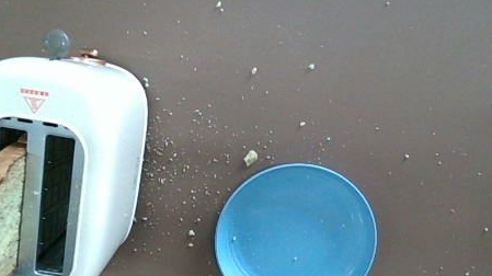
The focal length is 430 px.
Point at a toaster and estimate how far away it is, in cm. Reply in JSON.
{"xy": [78, 108], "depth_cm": 35.1}
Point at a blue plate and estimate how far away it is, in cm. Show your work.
Position in the image: (297, 228)
Edge pixels: (216, 239), (376, 239)
Apparent size = 376 - 216 = 160 px
True size ≈ 19.5 cm
Depth = focal length × true size / apparent size = 430 × 19.5 / 160 = 52.4 cm
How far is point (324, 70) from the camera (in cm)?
50.3
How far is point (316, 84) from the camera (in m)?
0.506
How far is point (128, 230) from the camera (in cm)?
51.3
